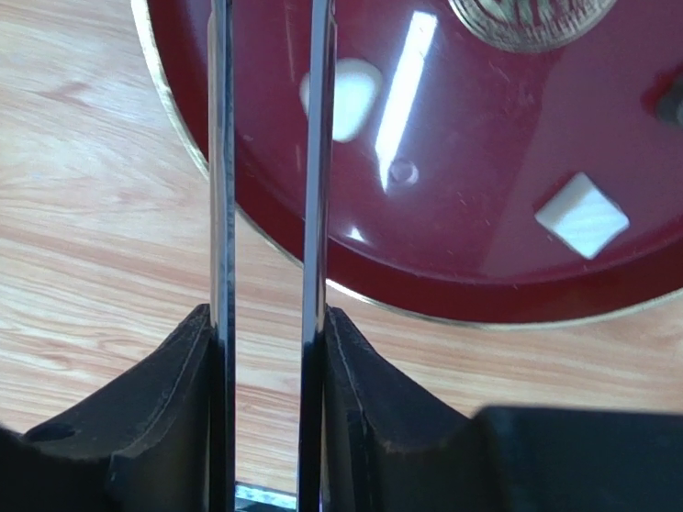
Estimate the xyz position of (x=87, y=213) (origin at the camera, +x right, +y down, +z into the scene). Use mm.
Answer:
(-123, -21, 272)

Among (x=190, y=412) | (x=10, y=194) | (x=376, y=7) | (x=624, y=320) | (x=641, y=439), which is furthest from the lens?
(x=624, y=320)

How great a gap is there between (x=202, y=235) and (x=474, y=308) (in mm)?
131

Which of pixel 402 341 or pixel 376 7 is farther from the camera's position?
pixel 402 341

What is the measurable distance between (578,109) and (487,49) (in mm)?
47

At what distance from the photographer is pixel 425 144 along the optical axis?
0.263m

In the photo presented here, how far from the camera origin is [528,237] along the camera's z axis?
284 millimetres

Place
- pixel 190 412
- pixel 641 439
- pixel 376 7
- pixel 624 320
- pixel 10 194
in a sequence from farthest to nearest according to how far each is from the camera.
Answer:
pixel 624 320 → pixel 10 194 → pixel 376 7 → pixel 190 412 → pixel 641 439

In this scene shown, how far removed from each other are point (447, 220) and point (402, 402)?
20.2cm

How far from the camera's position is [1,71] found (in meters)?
0.244

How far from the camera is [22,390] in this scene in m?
0.313

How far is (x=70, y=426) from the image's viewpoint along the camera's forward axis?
7.1 cm

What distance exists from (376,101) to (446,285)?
0.093m

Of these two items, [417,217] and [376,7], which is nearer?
[376,7]

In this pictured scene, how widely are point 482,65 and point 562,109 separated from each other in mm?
40

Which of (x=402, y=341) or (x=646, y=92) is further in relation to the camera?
(x=402, y=341)

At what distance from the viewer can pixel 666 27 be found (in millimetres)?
248

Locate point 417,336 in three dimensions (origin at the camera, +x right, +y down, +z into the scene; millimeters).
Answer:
(37, 40, 306)

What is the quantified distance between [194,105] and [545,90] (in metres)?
0.146

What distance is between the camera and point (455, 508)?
0.043 m

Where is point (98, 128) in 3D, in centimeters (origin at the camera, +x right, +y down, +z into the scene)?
(-11.0, -5.8, 25.6)

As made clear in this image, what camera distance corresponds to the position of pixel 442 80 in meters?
0.253

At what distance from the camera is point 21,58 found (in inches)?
9.53
